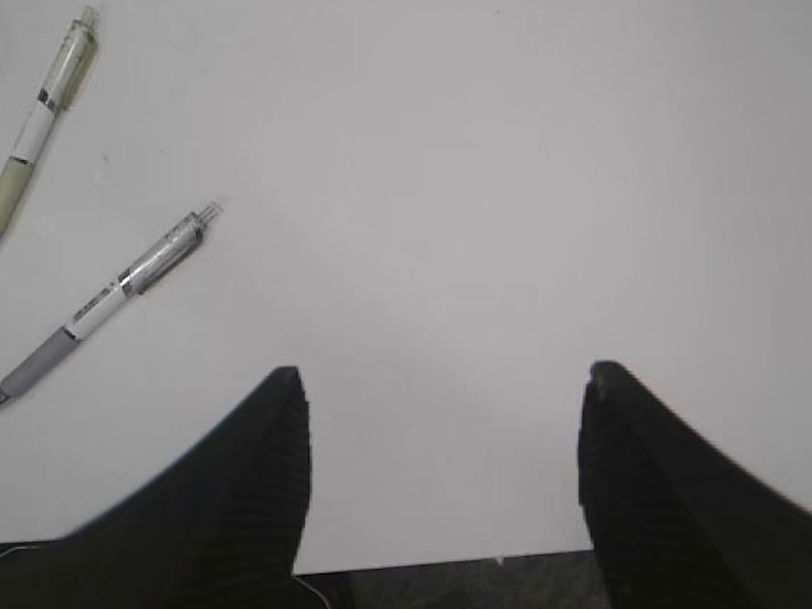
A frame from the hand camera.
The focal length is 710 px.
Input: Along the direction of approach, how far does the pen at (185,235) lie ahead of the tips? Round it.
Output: About 0.24 m.
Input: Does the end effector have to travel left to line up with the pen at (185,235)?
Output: yes
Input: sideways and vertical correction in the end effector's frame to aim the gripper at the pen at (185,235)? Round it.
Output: 0.13 m left, 0.08 m down.
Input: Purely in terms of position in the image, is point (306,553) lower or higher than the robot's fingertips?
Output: Lower.
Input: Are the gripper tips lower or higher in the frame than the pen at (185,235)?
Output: Lower.
